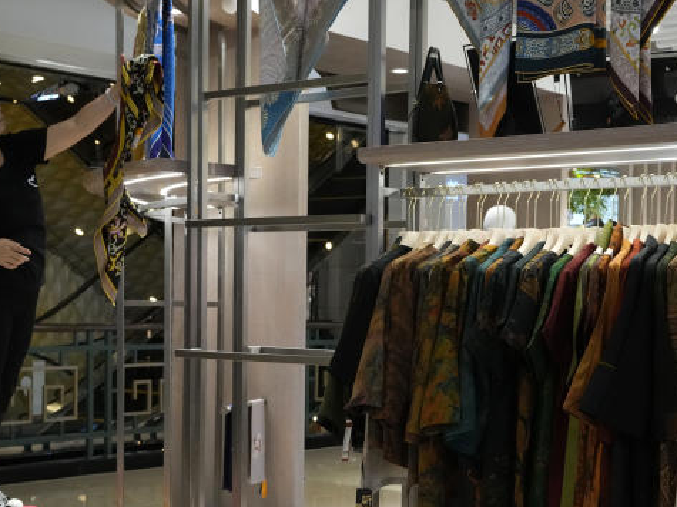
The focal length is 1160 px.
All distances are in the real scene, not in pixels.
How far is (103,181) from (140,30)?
0.56 meters

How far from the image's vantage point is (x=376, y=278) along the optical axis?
312 cm

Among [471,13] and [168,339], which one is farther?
[168,339]

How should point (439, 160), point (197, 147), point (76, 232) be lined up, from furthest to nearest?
point (76, 232)
point (197, 147)
point (439, 160)

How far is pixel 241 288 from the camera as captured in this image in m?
4.07

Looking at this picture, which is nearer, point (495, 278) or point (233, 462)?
point (495, 278)

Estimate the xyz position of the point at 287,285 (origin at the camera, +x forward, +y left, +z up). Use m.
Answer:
(5.10, 0.22, -0.14)

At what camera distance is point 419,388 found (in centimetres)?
293

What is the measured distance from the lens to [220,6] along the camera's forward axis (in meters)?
4.76

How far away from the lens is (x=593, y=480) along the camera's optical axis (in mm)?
2644

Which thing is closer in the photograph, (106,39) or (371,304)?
(371,304)

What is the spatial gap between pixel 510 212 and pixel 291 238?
5.97 ft

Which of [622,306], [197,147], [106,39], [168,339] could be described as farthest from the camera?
[106,39]

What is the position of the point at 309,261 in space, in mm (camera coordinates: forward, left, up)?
(12077, 289, -85)

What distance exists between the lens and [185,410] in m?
3.96

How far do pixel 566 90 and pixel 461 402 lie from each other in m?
0.84

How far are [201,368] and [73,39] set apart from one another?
14.2 ft

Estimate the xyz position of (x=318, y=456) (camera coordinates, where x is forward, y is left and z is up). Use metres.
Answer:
(9.63, 0.17, -1.70)

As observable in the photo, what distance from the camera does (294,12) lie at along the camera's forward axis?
12.6ft

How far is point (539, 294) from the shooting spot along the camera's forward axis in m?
2.77

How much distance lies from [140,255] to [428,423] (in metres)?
8.49

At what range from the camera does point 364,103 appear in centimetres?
1118

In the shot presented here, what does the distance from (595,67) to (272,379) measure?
2519 mm
